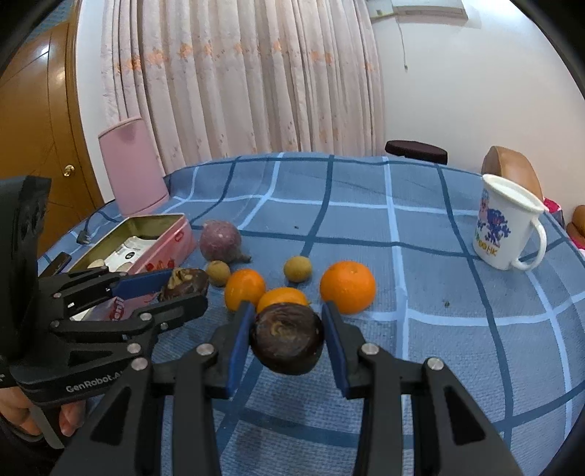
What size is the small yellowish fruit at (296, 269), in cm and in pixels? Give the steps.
True size ≈ 2.7 cm
Edges: (285, 275), (311, 262)
Apparent size = sqrt((311 - 285)^2 + (275 - 262)^2) = 29 px
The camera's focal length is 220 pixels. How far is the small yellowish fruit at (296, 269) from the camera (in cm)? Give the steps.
Distance from the camera = focal length * true size / apparent size = 220 * 2.7 / 29 = 20.5 cm
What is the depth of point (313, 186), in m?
0.38
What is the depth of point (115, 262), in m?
0.28
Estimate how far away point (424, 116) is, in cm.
169.0
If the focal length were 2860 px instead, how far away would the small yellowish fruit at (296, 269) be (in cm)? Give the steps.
Distance from the camera = focal length * true size / apparent size = 2860 * 2.7 / 29 = 266.3 cm
